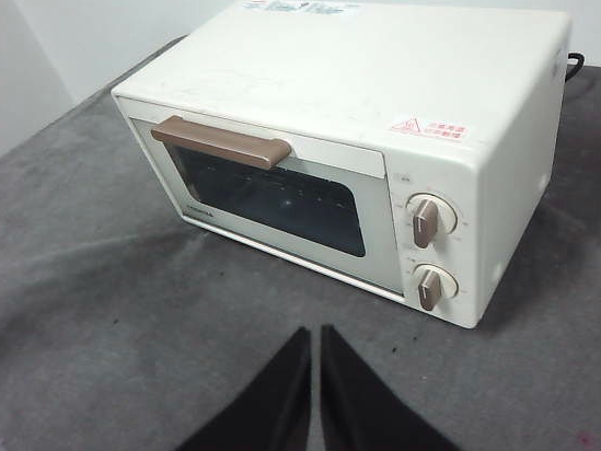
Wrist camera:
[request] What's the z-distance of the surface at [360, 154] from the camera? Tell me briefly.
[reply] In this image, the depth of the surface at [360, 154] is roughly 341 mm.
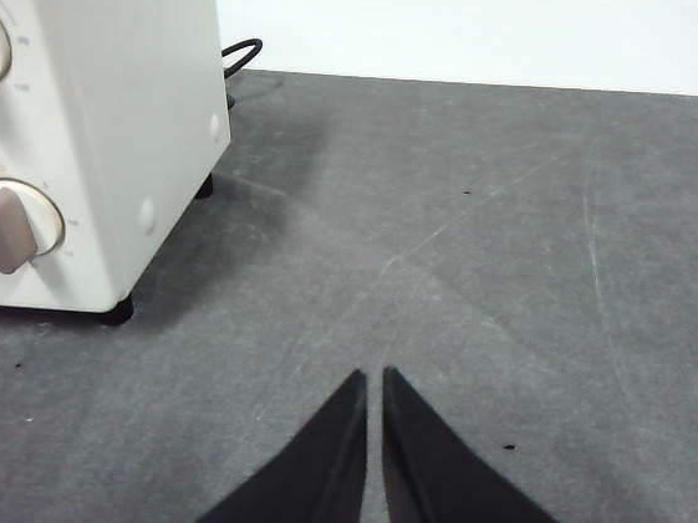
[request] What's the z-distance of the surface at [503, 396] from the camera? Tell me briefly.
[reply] In this image, the depth of the surface at [503, 396] is roughly 270 mm.
